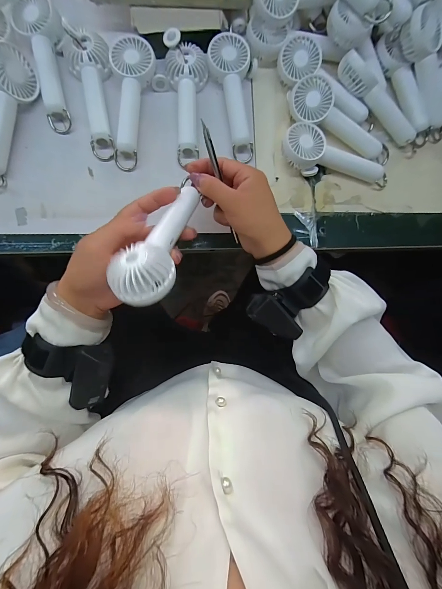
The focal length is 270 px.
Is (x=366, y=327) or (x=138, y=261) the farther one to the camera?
(x=366, y=327)

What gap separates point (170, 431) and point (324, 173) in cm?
38.7

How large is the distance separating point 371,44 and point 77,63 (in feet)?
1.340

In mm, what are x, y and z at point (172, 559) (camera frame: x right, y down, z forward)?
(-27, 149, 151)

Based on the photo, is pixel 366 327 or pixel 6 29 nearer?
pixel 366 327

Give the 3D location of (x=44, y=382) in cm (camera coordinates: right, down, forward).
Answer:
(-17.8, 8.9, 27.1)

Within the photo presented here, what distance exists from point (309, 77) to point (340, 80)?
0.183 ft

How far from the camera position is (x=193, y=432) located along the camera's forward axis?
0.230 m

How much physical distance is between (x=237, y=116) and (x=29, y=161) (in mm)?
281

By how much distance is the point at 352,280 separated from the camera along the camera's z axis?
302mm

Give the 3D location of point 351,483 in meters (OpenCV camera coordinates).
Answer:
(0.090, 0.131, 0.187)

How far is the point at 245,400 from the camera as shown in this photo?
25.7cm

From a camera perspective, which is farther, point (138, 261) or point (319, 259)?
point (319, 259)

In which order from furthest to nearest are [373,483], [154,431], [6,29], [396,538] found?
[6,29], [154,431], [373,483], [396,538]

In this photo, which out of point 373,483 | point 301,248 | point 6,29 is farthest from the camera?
point 6,29

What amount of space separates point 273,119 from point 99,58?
0.803 feet

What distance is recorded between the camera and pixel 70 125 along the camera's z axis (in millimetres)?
359

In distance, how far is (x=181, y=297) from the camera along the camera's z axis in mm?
925

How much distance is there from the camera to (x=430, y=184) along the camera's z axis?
1.320 feet

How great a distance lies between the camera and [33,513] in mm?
169

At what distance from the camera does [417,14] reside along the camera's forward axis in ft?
1.144

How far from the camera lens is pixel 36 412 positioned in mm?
264

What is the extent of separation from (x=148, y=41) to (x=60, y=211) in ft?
0.811
